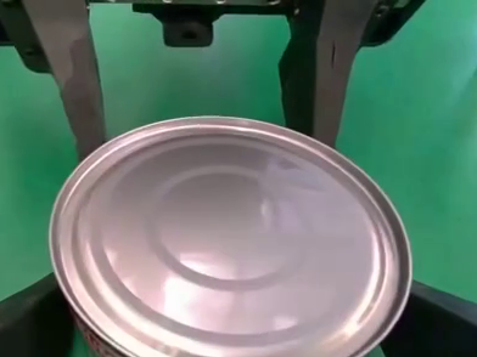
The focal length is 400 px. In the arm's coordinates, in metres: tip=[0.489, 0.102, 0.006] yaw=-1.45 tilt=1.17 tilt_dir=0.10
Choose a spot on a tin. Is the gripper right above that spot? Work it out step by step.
Tin: at (230, 248)
Spot straight below the gripper: (222, 286)
Gap right in the image ≈ -0.002 m
Gap up in the image ≈ -0.010 m (measured in the arm's xy plane; from this camera angle, the point appears above the landing spot)
Image right, in the arm's axes = (cos(yaw), sin(yaw)) = (cos(-1.45), sin(-1.45)) = (0.121, -0.993)
Image up, in the arm's axes = (-sin(yaw), cos(yaw)) = (0.993, 0.121)
Move = gap right · image right + gap up · image up = -0.002 · (0.121, -0.993) + (-0.010) · (0.993, 0.121) = (-0.010, 0.001) m
Goal = tip + move = (0.489, 0.102) + (-0.010, 0.001) = (0.479, 0.103) m
Distance to move = √((-0.010)² + 0.001²) = 0.010 m
Lined up (within 0.02 m)? 0.010 < 0.02, so yes
